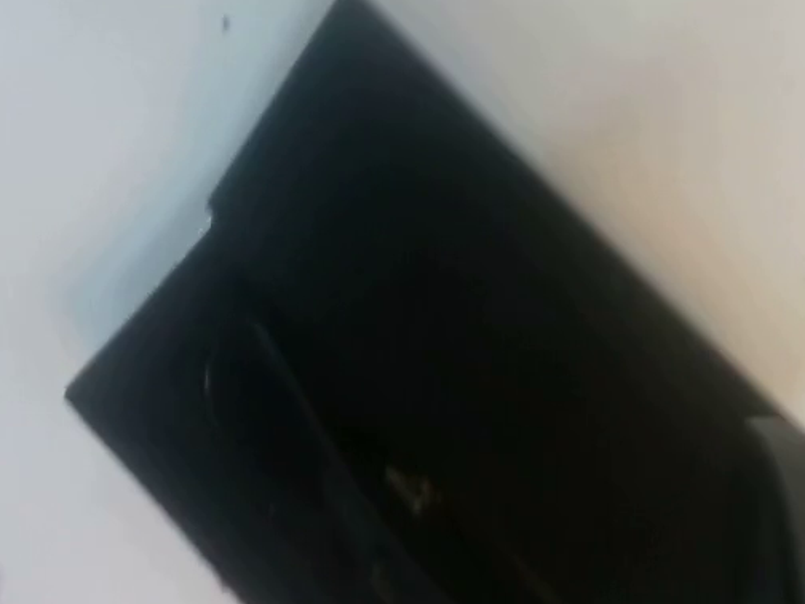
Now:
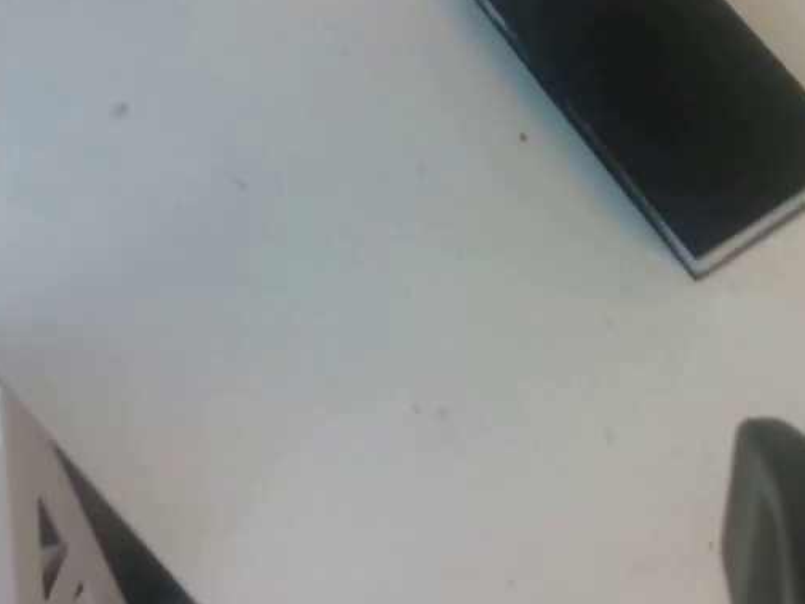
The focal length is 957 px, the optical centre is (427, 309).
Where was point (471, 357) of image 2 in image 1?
out of view
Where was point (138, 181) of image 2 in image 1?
out of view
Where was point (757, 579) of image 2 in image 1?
on the gripper
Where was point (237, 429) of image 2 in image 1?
out of view
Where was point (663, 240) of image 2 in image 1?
out of view
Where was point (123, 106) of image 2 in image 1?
out of view
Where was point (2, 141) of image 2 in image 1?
out of view
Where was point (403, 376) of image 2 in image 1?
out of view
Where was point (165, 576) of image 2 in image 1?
out of view
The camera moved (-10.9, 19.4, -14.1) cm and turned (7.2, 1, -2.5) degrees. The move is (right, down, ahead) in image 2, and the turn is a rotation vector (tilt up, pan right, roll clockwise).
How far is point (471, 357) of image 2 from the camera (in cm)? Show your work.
In image 1: out of view, so can't triangulate
Depth by eye ~ 39.7 cm
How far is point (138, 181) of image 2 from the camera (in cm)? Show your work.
In image 1: out of view, so can't triangulate
Depth by eye ~ 45.6 cm
